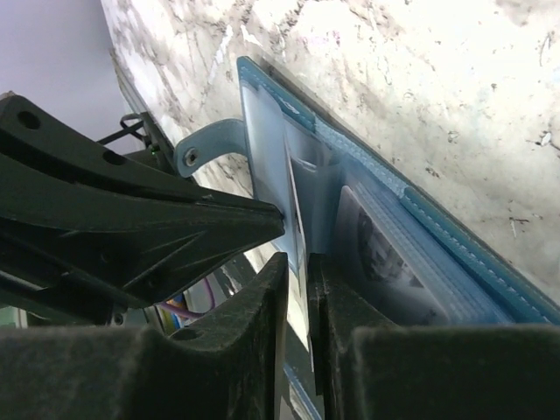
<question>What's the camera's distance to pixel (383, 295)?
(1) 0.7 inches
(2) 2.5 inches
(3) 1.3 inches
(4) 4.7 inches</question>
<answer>4</answer>
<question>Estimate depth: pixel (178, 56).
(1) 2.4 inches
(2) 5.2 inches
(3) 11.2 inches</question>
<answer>3</answer>
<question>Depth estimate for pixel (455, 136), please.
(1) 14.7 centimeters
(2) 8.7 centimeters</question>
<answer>2</answer>
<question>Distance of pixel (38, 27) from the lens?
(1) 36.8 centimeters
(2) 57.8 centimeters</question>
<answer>2</answer>
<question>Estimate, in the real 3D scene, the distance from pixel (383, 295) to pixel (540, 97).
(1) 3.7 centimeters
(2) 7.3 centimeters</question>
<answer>2</answer>
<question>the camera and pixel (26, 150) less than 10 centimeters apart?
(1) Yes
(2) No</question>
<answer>2</answer>
